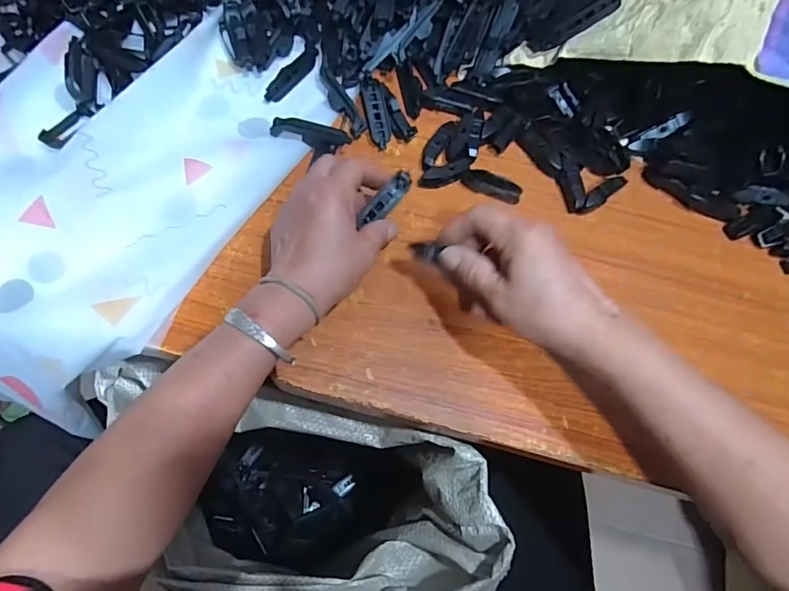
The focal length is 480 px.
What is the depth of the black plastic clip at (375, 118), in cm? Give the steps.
Endpoints: (368, 78), (384, 149)
Real size ~ 6.9 cm
Apparent size = sqrt((384 - 368)**2 + (149 - 78)**2) = 73 px
Depth = focal length * real size / apparent size = 480 * 6.9 / 73 = 45.4 cm
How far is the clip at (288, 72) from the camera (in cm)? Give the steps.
Endpoints: (317, 49), (265, 100)
Real size ~ 7.1 cm
Apparent size = sqrt((317 - 265)**2 + (100 - 49)**2) = 73 px
Depth = focal length * real size / apparent size = 480 * 7.1 / 73 = 46.7 cm
